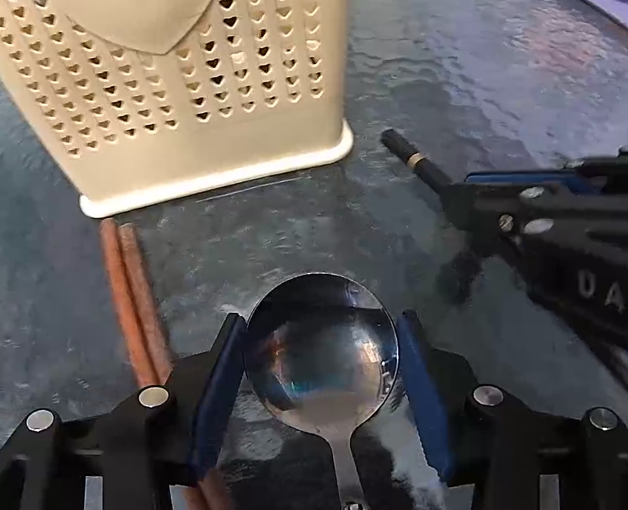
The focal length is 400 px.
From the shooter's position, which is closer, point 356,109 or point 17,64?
point 17,64

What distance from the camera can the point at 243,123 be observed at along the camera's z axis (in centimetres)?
14.8

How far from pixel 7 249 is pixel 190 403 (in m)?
0.16

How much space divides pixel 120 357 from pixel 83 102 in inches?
3.74

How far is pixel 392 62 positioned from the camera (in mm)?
223

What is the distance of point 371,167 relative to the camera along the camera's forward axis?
17.5 centimetres

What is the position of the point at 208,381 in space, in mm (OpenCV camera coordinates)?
(-24, 29, 87)

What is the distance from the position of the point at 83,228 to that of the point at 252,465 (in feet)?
0.43

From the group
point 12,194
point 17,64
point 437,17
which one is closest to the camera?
point 17,64

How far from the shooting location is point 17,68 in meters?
0.10

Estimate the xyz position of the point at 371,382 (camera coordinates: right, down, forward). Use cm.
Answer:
(1.6, 3.7, 11.1)

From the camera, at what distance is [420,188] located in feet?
0.55

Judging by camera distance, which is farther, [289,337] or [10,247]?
[10,247]

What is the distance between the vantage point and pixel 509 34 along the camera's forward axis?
0.24 meters

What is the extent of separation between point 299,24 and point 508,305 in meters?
0.12

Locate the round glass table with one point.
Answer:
[487,38]

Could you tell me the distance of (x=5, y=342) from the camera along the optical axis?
0.453 ft

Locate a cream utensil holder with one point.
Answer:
(168, 19)

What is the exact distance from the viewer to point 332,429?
0.11m
